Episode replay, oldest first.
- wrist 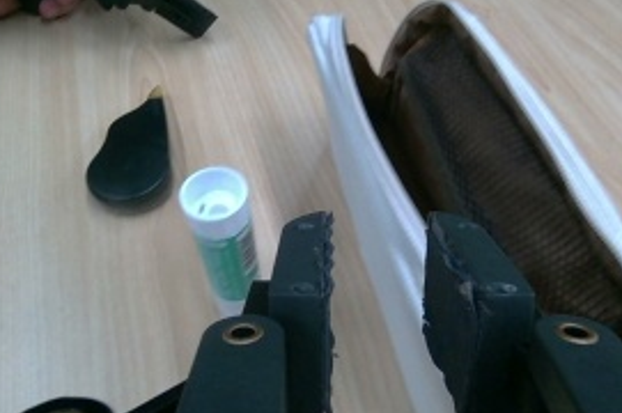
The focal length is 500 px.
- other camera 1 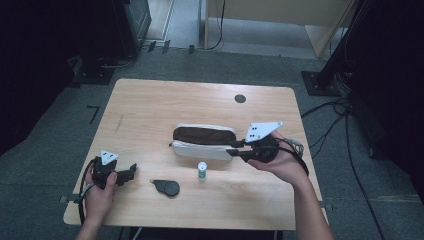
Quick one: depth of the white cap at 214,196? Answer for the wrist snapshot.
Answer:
~19.0 centimeters
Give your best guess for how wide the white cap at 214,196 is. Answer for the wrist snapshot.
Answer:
~2.6 centimeters
